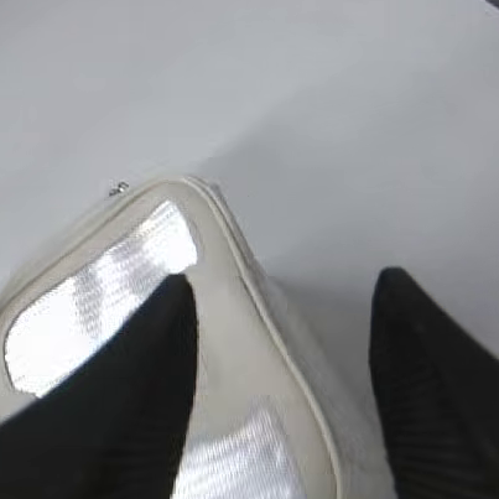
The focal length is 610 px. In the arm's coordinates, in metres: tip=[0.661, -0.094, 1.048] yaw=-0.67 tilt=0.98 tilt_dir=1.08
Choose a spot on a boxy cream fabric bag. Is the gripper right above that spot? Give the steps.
Boxy cream fabric bag: pixel (125, 290)
Spot straight below the gripper: (391, 465)
Gap right in the picture: about -0.119 m
Gap up in the picture: about 0.076 m
Picture right, in the arm's axes = (cos(yaw), sin(yaw)) = (cos(-0.67), sin(-0.67)) = (0.784, -0.621)
Picture up, in the arm's axes = (-sin(yaw), cos(yaw)) = (0.621, 0.784)
Move = gap right * picture right + gap up * picture up = -0.119 * (0.784, -0.621) + 0.076 * (0.621, 0.784) = (-0.046, 0.133) m
Goal = tip + move = (0.661, -0.094) + (-0.046, 0.133) = (0.615, 0.039) m
Distance to move = sqrt((-0.046)^2 + 0.133^2) = 0.141 m
Lined up (within 0.02 m)? 0.141 >= 0.02, so no
